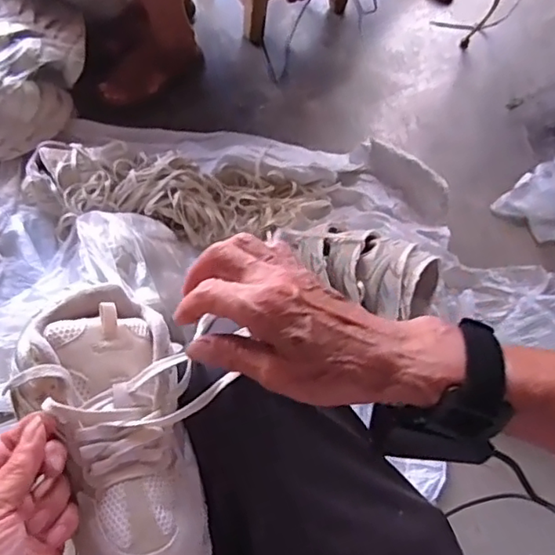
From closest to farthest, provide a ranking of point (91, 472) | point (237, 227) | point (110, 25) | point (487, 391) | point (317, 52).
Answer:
point (487, 391)
point (91, 472)
point (237, 227)
point (110, 25)
point (317, 52)

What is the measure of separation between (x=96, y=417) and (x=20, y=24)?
3.344ft

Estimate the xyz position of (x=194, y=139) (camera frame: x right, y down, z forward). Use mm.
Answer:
(-182, -292, 1229)

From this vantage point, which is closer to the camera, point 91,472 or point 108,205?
point 91,472

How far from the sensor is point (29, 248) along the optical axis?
99.6 cm

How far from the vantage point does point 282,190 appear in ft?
3.816

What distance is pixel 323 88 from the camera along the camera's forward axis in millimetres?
1355

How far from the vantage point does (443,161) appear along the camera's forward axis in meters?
1.262

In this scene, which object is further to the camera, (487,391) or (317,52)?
(317,52)

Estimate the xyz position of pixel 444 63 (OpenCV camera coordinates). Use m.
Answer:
(0.383, -0.503, 1.463)

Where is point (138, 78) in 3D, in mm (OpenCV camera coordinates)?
(-296, -413, 1196)

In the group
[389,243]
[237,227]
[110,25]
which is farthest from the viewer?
[110,25]

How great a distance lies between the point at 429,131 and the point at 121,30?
0.719 m

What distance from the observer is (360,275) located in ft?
3.173

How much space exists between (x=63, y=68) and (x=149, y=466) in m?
1.002

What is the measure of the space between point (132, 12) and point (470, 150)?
2.640 ft

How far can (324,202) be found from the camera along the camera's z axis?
113.5cm

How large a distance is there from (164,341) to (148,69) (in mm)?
970

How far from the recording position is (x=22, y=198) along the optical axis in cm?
108.7

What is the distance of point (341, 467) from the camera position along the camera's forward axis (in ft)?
1.338

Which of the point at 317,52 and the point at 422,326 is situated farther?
the point at 317,52

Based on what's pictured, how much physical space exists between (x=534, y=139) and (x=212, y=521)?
4.054ft

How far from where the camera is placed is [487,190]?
124.7 cm
